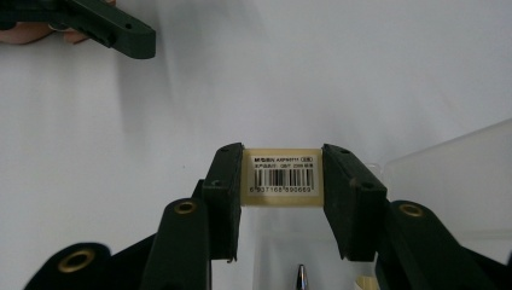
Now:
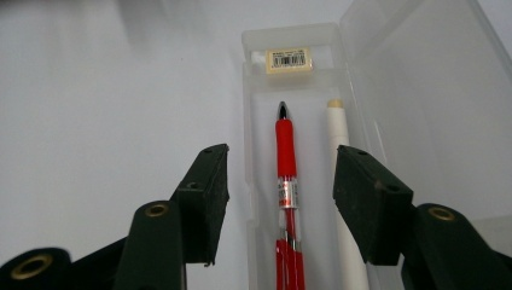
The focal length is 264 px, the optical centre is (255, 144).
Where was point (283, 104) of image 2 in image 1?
[300, 267]
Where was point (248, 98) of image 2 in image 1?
[258, 243]
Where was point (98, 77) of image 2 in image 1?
[80, 178]
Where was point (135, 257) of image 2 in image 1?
on the gripper
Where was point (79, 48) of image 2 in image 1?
[63, 131]
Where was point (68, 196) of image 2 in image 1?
out of view
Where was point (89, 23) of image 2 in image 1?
[81, 97]
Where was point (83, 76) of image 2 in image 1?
[63, 173]
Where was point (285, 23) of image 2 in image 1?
[312, 136]
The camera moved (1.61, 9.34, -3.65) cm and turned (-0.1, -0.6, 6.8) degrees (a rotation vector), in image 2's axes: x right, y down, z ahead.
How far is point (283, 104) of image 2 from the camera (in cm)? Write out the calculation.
Match in image 1: (300, 267)
Lens distortion: small
Corrected for the turn = (300, 267) rotated by (0.1, 0.6, -6.8) degrees = (317, 260)
Parallax in y = 260 − 104 = 156 px
Pixels from centre = 260 − 144 = 116 px
Depth = (focal length × move down − pixels from centre × move ahead) / parallax = (264 × 9.34 − 116 × (-3.65)) / 156 = (2465.76 − (-423.4)) / 156 = 2889.16 / 156 = 18.5 cm
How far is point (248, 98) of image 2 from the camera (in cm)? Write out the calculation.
Match in image 1: (258, 243)
Lens distortion: small
Corrected for the turn = (258, 243) rotated by (0.1, 0.6, -6.8) degrees = (272, 241)
Parallax in y = 241 − 98 = 143 px
Pixels from centre = 241 − 144 = 97 px
Depth = (focal length × move down − pixels from centre × move ahead) / parallax = (264 × 9.34 − 97 × (-3.65)) / 143 = (2465.76 − (-354.05)) / 143 = 2819.81 / 143 = 19.7 cm
